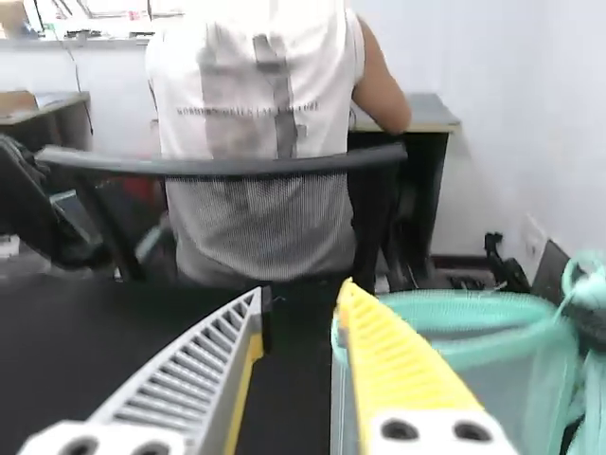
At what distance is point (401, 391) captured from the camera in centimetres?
8.8

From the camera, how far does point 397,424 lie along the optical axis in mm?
76

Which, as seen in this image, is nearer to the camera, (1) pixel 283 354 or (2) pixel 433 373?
(2) pixel 433 373

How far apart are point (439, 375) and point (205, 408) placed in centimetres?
5.0

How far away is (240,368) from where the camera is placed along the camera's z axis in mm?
109

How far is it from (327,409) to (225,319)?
33.9 cm

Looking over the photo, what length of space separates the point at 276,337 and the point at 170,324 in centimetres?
16.0

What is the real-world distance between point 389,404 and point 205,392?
1.54 inches

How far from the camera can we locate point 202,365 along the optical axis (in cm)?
10.1

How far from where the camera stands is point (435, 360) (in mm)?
98

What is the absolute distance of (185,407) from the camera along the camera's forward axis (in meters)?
0.089

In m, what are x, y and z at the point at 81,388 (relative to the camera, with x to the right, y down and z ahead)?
(-0.259, 0.179, 0.506)

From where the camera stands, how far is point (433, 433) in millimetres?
75

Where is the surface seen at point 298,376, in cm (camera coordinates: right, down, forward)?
(-0.4, 15.4, 46.9)

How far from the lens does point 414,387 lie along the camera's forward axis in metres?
0.089

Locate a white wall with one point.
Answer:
(511, 114)

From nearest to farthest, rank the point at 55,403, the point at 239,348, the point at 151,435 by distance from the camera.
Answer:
the point at 151,435 → the point at 239,348 → the point at 55,403

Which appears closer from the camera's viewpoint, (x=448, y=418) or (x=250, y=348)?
(x=448, y=418)
